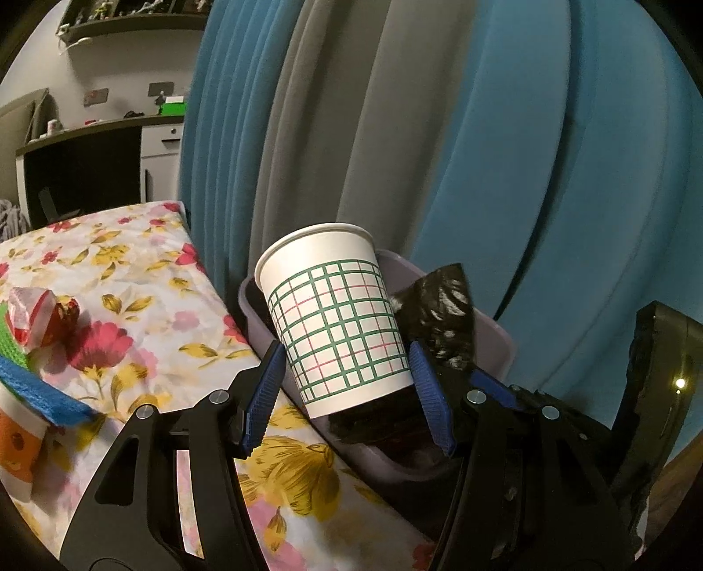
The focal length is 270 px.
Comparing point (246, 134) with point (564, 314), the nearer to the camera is point (564, 314).
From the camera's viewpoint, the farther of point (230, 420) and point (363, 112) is point (363, 112).
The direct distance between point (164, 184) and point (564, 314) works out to 1449 millimetres.
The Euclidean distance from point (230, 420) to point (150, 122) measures 1342 millimetres.
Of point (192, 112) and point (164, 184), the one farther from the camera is point (164, 184).
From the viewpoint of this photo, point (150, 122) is 790 millimetres away.
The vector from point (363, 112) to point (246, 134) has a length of 240 millimetres.
